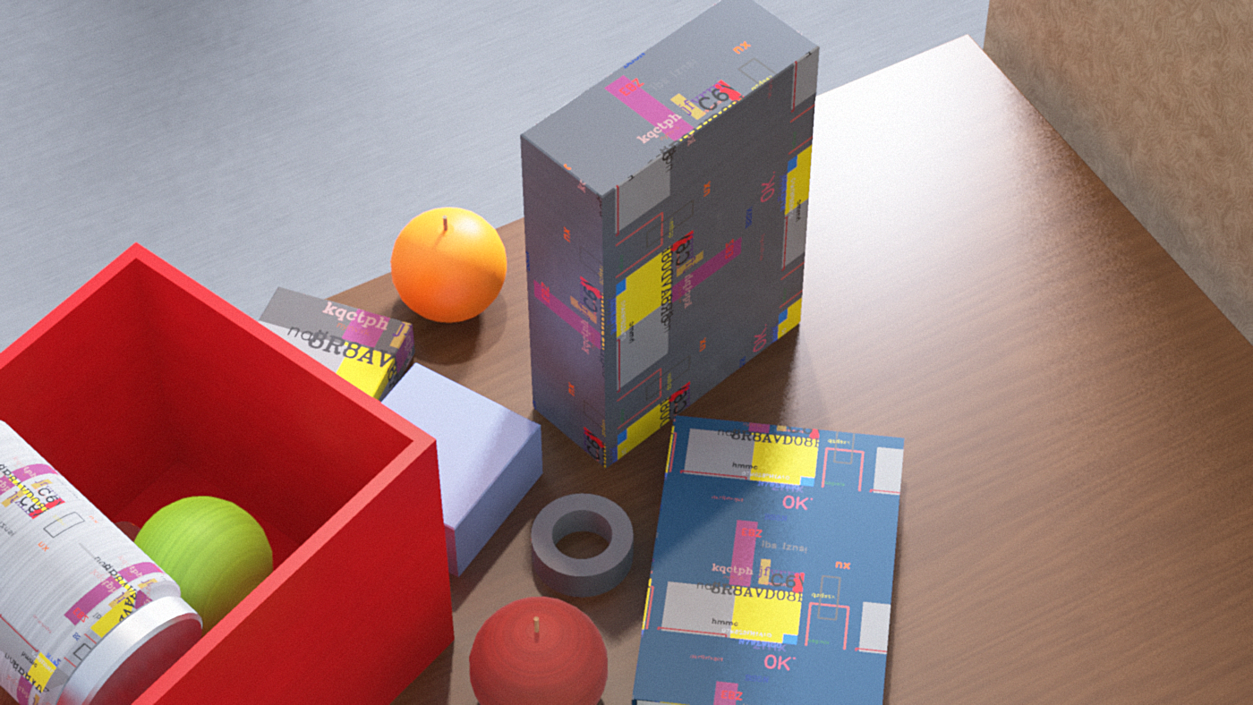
distance to the point at (441, 103) minus distance to the point at (1015, 623) (meters):
1.30
the box seen at (668, 225) camera distance (meters):
1.42
distance between the box seen at (668, 225) and the point at (273, 587) (meters):
0.29
distant one of the point at (1048, 307), the point at (273, 587):
point at (1048, 307)
